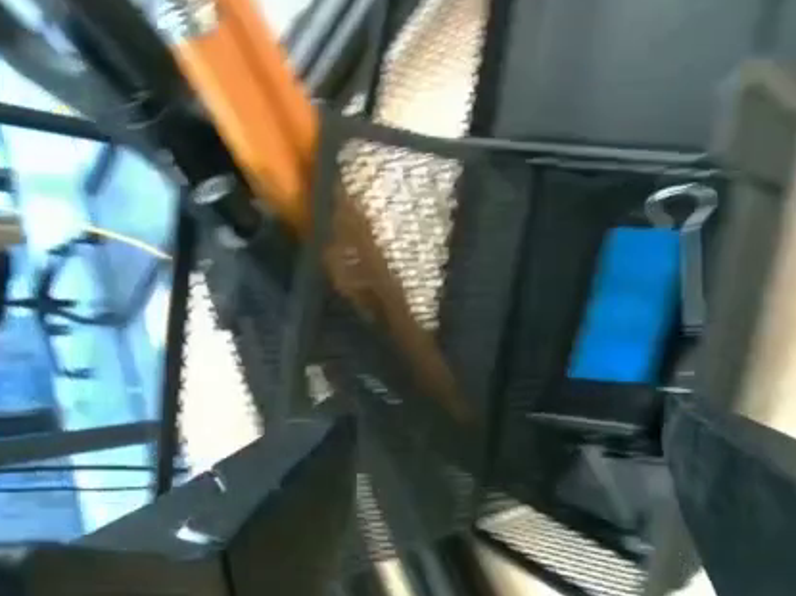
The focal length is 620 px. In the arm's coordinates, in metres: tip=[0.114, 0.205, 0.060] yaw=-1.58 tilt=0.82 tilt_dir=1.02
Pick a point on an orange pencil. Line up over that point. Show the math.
Orange pencil: at (242, 83)
Where the gripper would land: (656, 403)
Error right in the image ≈ -0.019 m
Error up in the image ≈ 0.054 m
Image right, in the arm's axes = (cos(yaw), sin(yaw)) = (cos(-1.58), sin(-1.58)) = (-0.009, -1.000)
Image up, in the arm's axes = (-sin(yaw), cos(yaw)) = (1.000, -0.009)
Move = error right × image right + error up × image up = -0.019 × (-0.009, -1.000) + 0.054 × (1.000, -0.009) = (0.054, 0.019) m
Goal = tip + move = (0.114, 0.205) + (0.054, 0.019) = (0.168, 0.224) m
Distance to move = √(0.054² + 0.019²) = 0.057 m
Lined up before the move (within 0.02 m)? 0.057 ≥ 0.02, so no
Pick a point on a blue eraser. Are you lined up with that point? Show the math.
Blue eraser: at (630, 303)
Where the gripper would land: (656, 403)
Error right in the image ≈ -0.010 m
Error up in the image ≈ 0.024 m
Image right, in the arm's axes = (cos(yaw), sin(yaw)) = (cos(-1.58), sin(-1.58)) = (-0.009, -1.000)
Image up, in the arm's axes = (-sin(yaw), cos(yaw)) = (1.000, -0.009)
Move = error right × image right + error up × image up = -0.010 × (-0.009, -1.000) + 0.024 × (1.000, -0.009) = (0.024, 0.010) m
Goal = tip + move = (0.114, 0.205) + (0.024, 0.010) = (0.138, 0.215) m
Distance to move = √(0.024² + 0.010²) = 0.026 m
Lined up (within 0.02 m)? 0.026 ≥ 0.02, so no
